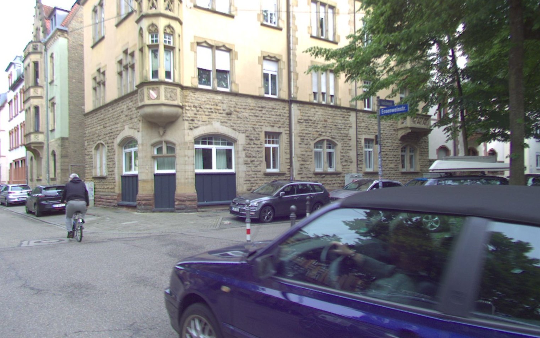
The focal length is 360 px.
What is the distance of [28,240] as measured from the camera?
925cm

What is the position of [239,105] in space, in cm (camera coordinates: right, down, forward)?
(-146, -295, 1695)

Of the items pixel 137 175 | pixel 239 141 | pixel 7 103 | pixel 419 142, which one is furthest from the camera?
pixel 7 103

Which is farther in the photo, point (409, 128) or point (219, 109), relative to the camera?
point (409, 128)

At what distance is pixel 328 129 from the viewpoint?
20246mm

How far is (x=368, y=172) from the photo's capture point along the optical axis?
72.9ft

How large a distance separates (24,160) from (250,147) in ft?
97.1

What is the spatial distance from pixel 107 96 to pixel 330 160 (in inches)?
525

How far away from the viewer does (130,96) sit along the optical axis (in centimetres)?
1616

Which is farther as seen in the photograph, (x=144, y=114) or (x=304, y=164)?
(x=304, y=164)

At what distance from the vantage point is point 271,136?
20841mm

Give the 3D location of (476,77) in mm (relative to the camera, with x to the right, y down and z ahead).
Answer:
(6879, -2952, 12297)

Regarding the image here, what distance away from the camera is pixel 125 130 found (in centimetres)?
1658

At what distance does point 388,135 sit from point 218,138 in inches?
479

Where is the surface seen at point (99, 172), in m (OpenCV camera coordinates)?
(-9.41, 0.20, 19.19)

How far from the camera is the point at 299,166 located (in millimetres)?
18936

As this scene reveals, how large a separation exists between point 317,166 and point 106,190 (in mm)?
11579

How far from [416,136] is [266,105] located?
1285 cm

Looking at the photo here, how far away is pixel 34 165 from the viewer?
30252mm

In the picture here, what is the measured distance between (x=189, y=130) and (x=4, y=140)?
44889 millimetres

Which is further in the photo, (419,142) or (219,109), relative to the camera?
(419,142)

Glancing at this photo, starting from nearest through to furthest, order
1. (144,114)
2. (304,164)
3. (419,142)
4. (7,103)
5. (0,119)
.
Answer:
(144,114) < (304,164) < (419,142) < (7,103) < (0,119)

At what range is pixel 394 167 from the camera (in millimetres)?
23818
